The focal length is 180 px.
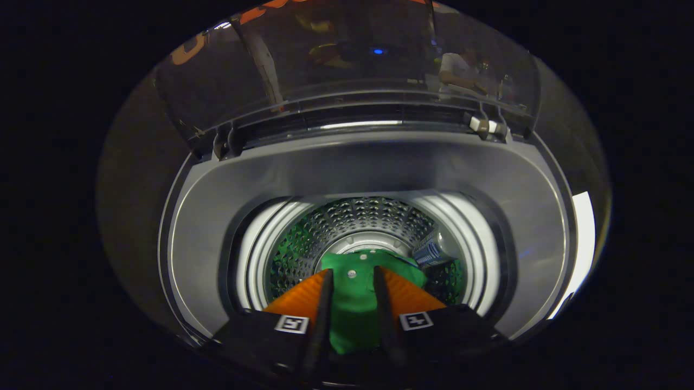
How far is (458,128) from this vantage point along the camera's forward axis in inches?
4.41

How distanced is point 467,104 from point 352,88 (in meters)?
0.09

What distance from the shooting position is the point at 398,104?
0.354 feet

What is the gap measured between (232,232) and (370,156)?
171 mm

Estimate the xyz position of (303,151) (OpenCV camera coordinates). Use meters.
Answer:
(-0.033, -0.040, 0.115)

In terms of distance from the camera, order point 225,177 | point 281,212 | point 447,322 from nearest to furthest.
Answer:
point 447,322 → point 225,177 → point 281,212

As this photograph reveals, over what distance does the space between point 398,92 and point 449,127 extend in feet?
0.17

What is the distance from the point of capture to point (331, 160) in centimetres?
12.2

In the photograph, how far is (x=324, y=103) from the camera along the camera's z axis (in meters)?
0.11

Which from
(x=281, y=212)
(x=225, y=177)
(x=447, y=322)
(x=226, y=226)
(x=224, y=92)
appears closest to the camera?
(x=447, y=322)

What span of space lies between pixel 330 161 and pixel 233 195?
109 millimetres

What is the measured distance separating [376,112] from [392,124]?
0.02m

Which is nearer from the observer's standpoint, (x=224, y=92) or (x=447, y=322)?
(x=447, y=322)

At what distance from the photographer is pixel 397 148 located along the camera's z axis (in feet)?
0.36

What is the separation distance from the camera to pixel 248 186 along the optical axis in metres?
0.14

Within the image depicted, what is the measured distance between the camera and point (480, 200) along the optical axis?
5.70 inches

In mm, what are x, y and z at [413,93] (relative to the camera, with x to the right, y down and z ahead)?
(45, -89, 98)

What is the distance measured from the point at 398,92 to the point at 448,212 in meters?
0.14

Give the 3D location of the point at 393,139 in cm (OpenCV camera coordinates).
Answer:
(2.7, -4.6, 10.5)

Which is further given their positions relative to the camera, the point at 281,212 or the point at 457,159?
the point at 281,212

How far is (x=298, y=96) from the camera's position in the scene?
0.10 m

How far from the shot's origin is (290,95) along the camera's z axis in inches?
4.01

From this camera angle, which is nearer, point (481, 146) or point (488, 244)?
point (481, 146)
